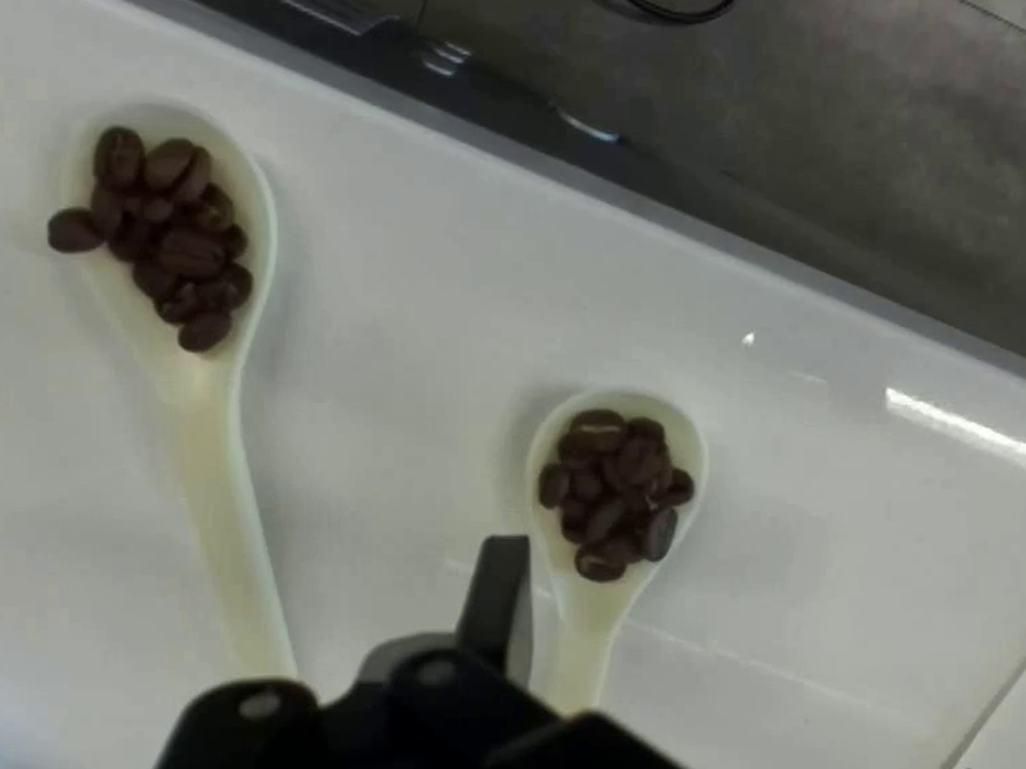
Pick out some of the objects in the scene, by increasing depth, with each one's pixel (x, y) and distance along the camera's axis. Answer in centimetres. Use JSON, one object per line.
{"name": "brown coffee bean", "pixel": [118, 156], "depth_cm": 17.0}
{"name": "brown coffee bean", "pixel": [168, 161], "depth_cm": 17.1}
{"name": "brown coffee bean", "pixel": [106, 204], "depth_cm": 17.3}
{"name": "brown coffee bean", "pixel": [73, 230], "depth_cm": 17.3}
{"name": "brown coffee bean", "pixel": [189, 187], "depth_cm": 17.3}
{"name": "brown coffee bean", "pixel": [214, 211], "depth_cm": 17.6}
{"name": "brown coffee bean", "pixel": [191, 254], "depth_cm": 17.7}
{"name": "brown coffee bean", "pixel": [157, 283], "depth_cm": 17.9}
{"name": "brown coffee bean", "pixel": [206, 330], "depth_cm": 18.2}
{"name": "white spoon", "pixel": [198, 395], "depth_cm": 19.0}
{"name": "brown coffee bean", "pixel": [658, 533], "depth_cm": 20.5}
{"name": "brown coffee bean", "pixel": [592, 564], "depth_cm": 20.8}
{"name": "white spoon", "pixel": [592, 614], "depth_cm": 22.0}

